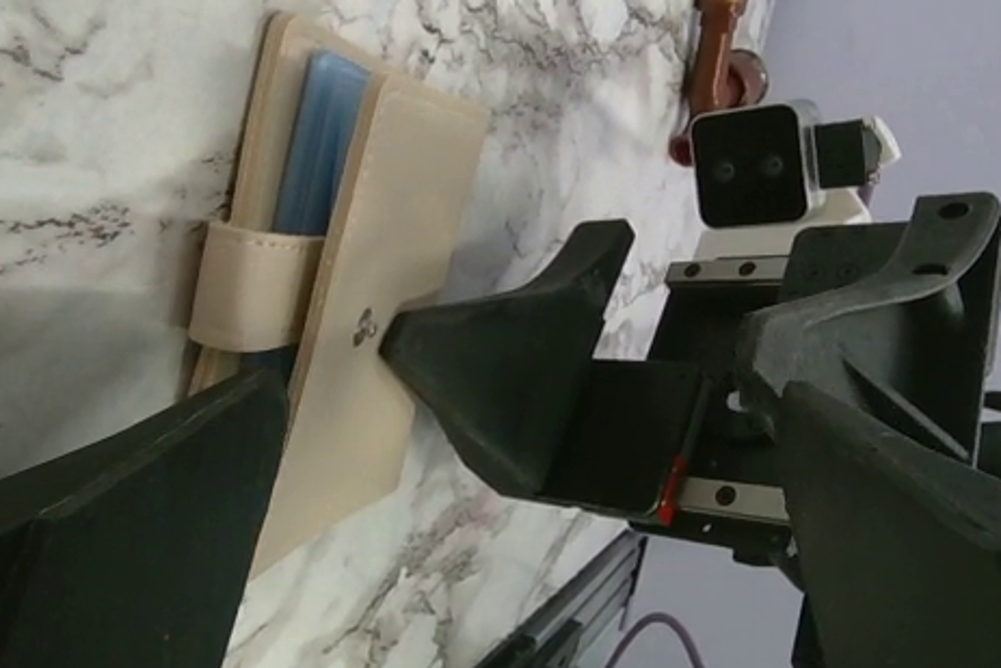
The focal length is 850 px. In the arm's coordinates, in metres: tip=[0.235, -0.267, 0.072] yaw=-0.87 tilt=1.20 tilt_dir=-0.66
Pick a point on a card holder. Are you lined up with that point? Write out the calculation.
Card holder: pixel (277, 290)
Where the gripper would land, going straight down: (302, 339)
Error right in the picture ≈ 0.001 m
Error up in the picture ≈ 0.010 m
Picture right, in the arm's axes = (cos(yaw), sin(yaw)) = (cos(-0.87), sin(-0.87)) = (0.645, -0.764)
Picture up, in the arm's axes = (-sin(yaw), cos(yaw)) = (0.764, 0.645)
Move = error right × picture right + error up × picture up = 0.001 × (0.645, -0.764) + 0.010 × (0.764, 0.645) = (0.008, 0.006) m
Goal = tip + move = (0.235, -0.267) + (0.008, 0.006) = (0.243, -0.261) m
Distance to move = √(0.008² + 0.006²) = 0.010 m
Lined up (within 0.02 m)? 0.010 < 0.02, so yes
